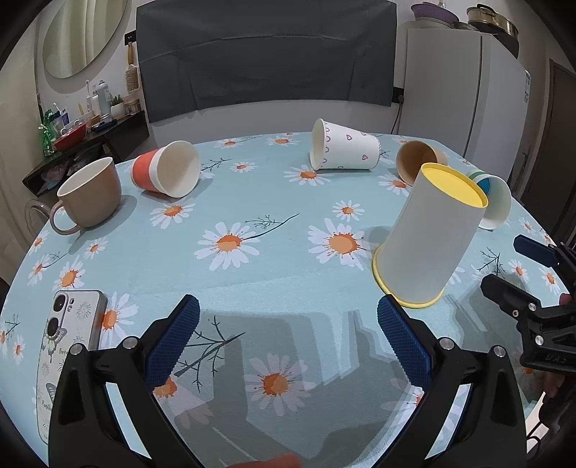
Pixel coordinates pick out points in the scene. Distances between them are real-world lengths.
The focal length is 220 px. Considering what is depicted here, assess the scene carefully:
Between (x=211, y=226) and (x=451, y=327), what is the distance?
0.24 meters

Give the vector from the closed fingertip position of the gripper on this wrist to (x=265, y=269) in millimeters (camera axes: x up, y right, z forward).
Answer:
(7, -18, 45)

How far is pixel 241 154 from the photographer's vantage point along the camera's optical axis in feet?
1.17

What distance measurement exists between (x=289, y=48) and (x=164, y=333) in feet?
3.26

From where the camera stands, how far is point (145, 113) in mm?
725

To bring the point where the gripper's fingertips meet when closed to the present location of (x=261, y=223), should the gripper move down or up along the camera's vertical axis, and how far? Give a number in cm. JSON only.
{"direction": "up", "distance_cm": 4.5}

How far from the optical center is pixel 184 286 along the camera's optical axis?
161mm

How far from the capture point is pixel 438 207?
4.13 inches

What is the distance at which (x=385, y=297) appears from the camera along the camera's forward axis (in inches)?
4.06

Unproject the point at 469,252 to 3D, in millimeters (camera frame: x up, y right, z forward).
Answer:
(-20, 202, 183)

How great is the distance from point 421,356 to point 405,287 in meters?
0.09

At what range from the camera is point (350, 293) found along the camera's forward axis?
158 mm

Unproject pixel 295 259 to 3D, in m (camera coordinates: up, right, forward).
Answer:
(-0.020, 0.007, 0.185)

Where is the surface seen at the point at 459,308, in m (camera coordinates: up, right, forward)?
(-0.062, 0.146, 0.138)

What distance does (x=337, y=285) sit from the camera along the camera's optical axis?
163mm

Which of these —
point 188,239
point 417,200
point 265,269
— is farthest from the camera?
point 188,239

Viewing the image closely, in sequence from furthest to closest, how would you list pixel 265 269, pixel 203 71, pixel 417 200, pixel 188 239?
pixel 203 71, pixel 188 239, pixel 265 269, pixel 417 200

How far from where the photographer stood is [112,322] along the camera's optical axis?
12.8cm

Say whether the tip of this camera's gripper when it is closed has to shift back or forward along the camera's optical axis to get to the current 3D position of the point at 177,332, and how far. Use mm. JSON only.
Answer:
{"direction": "back", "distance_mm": 48}

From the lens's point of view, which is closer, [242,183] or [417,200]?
[417,200]

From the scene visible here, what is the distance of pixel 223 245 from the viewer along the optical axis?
195 millimetres

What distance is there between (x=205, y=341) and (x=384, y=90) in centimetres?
117.2

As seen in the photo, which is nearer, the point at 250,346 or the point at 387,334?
the point at 387,334

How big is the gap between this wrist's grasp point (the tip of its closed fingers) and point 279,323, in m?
0.03

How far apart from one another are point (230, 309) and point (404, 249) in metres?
0.13

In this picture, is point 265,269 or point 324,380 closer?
point 324,380
